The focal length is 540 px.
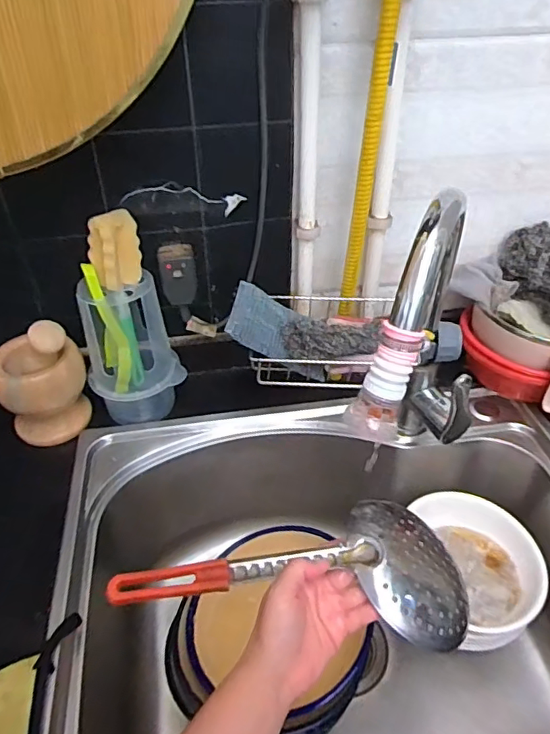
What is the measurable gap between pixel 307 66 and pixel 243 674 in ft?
1.787

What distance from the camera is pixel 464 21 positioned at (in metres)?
0.553

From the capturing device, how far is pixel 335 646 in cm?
45.4

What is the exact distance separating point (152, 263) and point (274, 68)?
0.814ft

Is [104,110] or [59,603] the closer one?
[104,110]

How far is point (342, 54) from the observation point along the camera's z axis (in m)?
0.545

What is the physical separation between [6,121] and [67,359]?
0.877 ft

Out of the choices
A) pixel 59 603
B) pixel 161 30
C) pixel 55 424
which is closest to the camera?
pixel 161 30

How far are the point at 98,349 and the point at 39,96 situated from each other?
27.6cm

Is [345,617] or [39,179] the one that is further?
[39,179]

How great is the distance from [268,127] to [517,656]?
65.8cm

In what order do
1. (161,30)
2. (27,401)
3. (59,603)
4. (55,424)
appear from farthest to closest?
1. (55,424)
2. (27,401)
3. (59,603)
4. (161,30)

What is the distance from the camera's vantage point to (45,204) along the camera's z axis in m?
0.664

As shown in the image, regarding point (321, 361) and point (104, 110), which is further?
point (321, 361)

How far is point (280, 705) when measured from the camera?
0.408m

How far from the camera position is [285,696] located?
41.2 centimetres

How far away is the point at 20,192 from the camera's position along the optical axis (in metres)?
0.621

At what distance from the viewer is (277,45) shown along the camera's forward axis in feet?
1.731

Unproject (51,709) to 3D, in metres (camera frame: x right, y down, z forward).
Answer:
(-0.181, 0.277, 0.438)

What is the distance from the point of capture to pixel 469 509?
2.195 feet

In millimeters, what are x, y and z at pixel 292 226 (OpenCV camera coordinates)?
(21, -172, 650)

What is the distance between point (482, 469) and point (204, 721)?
0.452 meters

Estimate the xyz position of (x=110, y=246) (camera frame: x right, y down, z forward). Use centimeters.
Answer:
(-17.4, -12.7, 55.9)
